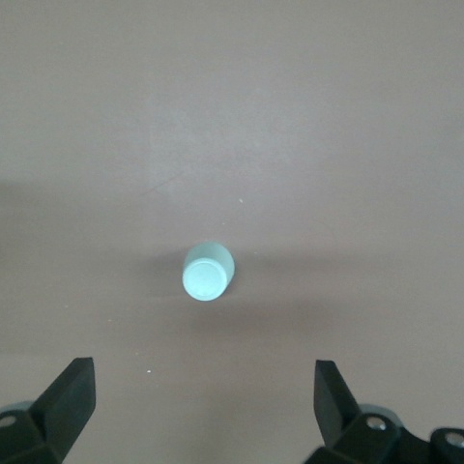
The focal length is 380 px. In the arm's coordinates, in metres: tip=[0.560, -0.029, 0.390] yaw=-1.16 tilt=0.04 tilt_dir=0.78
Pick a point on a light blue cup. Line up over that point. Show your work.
Light blue cup: pixel (208, 265)
Where the gripper would land: (227, 255)
Error right in the picture ≈ -0.023 m
Error up in the picture ≈ -0.004 m
Picture right, in the arm's axes = (cos(yaw), sin(yaw)) = (cos(-1.16), sin(-1.16)) = (0.399, -0.917)
Picture up, in the arm's axes = (-sin(yaw), cos(yaw)) = (0.917, 0.399)
Move = error right · picture right + error up · picture up = -0.023 · (0.399, -0.917) + (-0.004) · (0.917, 0.399) = (-0.013, 0.019) m
New position = tip + move = (0.560, -0.029) + (-0.013, 0.019) = (0.547, -0.010) m
Distance to move = √((-0.013)² + 0.019²) = 0.023 m
Already lined up (within 0.02 m)? 0.023 ≥ 0.02, so no
